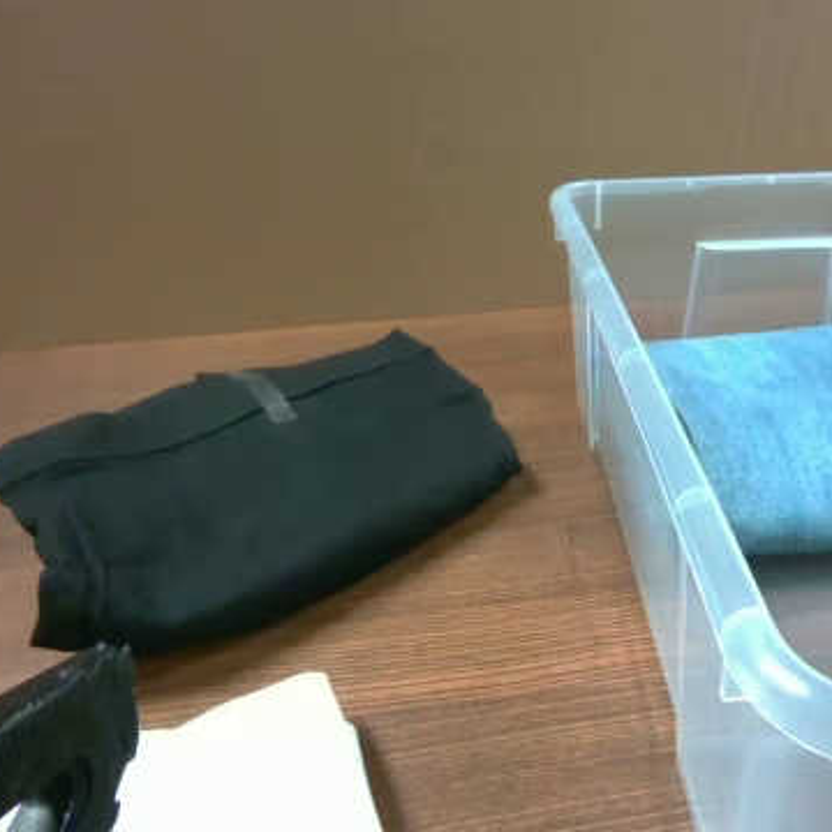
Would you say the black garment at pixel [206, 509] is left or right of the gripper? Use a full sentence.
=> Measured against the claw, the black garment at pixel [206, 509] lies left.
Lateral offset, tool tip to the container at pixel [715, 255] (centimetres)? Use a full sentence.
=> With respect to the gripper tips, the lateral displacement of the container at pixel [715, 255] is 13.0 cm right.
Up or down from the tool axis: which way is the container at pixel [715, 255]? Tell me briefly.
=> Go down.
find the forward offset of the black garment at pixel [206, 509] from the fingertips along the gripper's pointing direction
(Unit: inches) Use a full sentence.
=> For the fingertips to be even with the black garment at pixel [206, 509], the arm must advance 8.6 in.
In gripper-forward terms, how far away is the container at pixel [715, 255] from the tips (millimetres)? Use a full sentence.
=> The gripper's remaining advance to be level with the container at pixel [715, 255] is 393 mm.
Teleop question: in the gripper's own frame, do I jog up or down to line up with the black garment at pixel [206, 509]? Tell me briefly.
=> Shift down.
